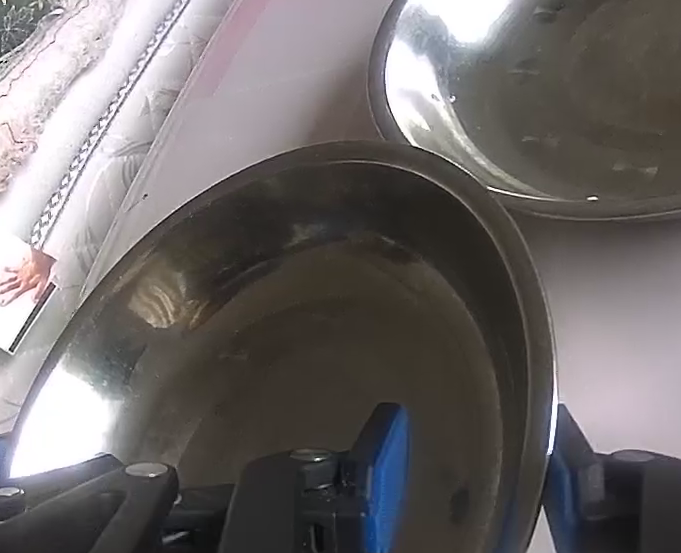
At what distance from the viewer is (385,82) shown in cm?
23.8

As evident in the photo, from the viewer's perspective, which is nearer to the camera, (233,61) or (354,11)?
(354,11)

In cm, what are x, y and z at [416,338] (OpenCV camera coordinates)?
(1.9, 1.5, 18.5)

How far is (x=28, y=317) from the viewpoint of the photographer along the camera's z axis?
392 millimetres

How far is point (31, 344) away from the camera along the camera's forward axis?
1.388ft

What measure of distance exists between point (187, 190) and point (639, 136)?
204 millimetres

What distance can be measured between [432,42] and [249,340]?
0.402 ft

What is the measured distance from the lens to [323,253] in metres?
0.215

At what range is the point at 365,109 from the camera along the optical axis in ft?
0.969

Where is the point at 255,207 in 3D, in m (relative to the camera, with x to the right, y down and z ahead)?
(-0.026, -0.020, 0.221)

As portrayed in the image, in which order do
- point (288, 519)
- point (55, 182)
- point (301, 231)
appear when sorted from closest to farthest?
point (288, 519), point (301, 231), point (55, 182)

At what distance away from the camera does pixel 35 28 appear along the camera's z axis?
0.478 metres

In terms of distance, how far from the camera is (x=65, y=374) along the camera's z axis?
0.232 m

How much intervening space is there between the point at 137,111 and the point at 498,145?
35.9 centimetres

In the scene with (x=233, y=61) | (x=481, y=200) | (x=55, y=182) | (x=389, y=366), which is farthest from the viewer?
(x=55, y=182)

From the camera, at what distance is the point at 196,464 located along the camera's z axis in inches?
8.55

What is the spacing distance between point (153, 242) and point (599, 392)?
0.143m

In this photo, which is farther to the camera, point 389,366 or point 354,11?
point 354,11

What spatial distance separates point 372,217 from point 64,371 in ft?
0.377

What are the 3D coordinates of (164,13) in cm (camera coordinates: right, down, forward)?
(-13.9, -19.7, 53.7)

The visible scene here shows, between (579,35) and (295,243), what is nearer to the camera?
(295,243)

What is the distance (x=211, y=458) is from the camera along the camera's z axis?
0.214 meters

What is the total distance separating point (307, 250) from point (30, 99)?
29.5cm
